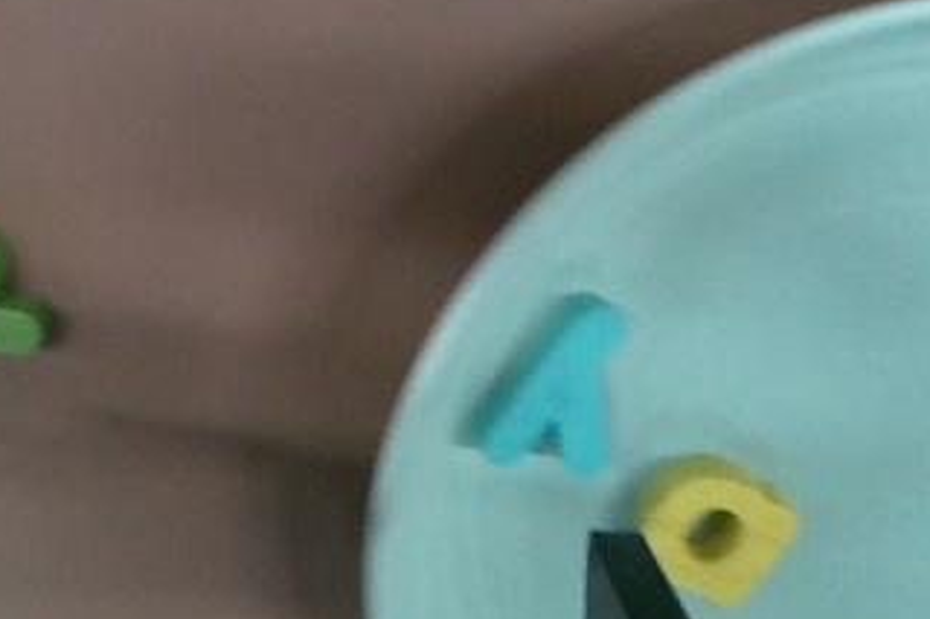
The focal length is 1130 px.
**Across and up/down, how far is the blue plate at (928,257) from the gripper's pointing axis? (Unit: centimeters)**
11.6 cm right, 3.6 cm up.

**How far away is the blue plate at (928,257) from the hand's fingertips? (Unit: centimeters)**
Approx. 12.8 cm.

